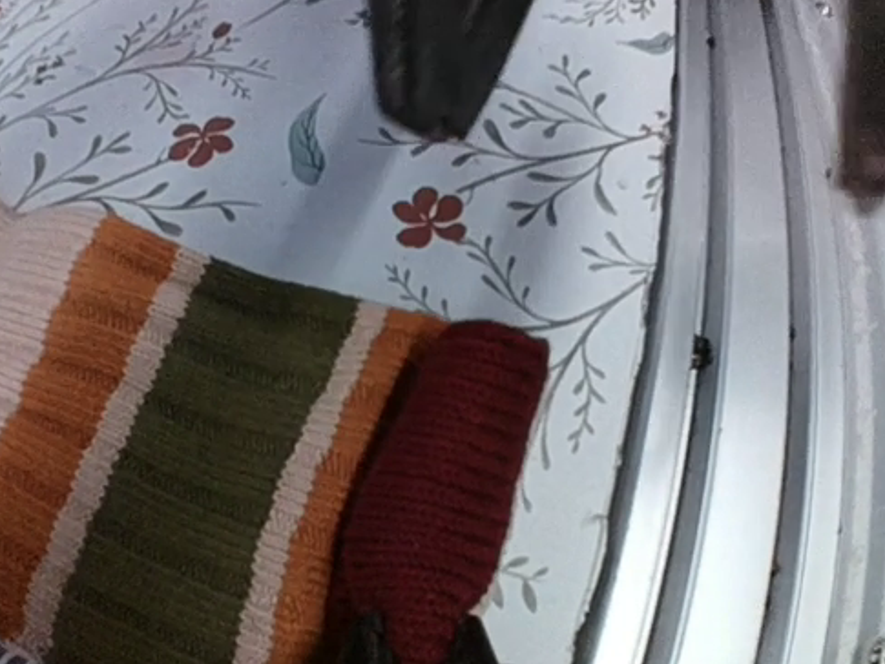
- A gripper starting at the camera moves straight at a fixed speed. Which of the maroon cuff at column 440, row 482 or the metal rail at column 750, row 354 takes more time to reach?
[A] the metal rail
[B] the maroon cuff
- [A]
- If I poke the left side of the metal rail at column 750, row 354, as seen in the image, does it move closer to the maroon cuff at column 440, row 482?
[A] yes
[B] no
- [B]
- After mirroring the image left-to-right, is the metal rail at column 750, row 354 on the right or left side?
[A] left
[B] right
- [A]
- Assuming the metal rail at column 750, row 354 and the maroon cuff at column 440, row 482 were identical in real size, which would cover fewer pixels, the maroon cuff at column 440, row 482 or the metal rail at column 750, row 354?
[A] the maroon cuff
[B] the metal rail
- [B]
